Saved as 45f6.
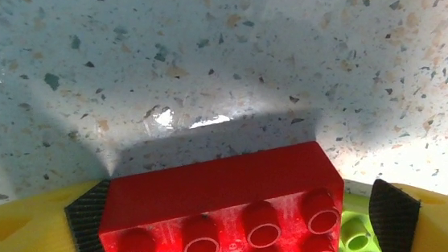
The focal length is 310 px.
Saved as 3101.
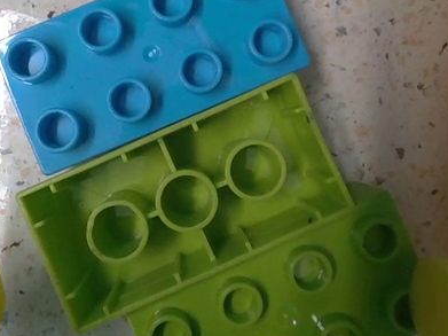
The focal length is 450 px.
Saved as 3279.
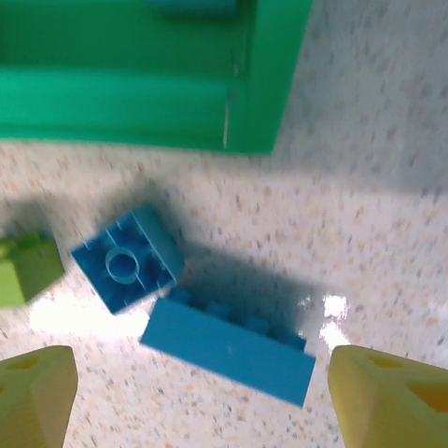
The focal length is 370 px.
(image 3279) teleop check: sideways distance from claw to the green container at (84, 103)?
left: 3.5cm
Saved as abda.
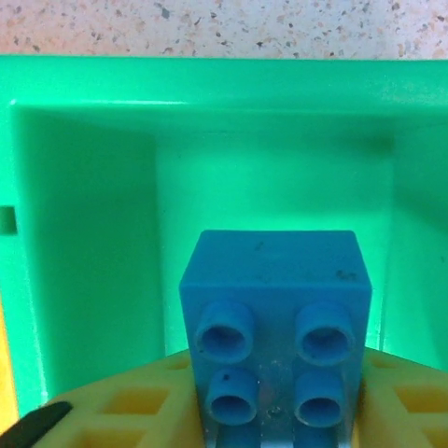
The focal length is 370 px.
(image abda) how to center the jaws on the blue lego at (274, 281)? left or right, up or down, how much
left: 0.1cm, then up: 3.8cm
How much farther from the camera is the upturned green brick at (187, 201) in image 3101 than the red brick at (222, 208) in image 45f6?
2.1cm
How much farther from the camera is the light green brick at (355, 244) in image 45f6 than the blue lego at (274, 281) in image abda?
4.6cm
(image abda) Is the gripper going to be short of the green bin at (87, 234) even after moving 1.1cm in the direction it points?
yes
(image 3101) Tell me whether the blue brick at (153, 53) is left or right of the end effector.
left
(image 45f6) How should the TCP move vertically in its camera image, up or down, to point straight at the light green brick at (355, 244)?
down
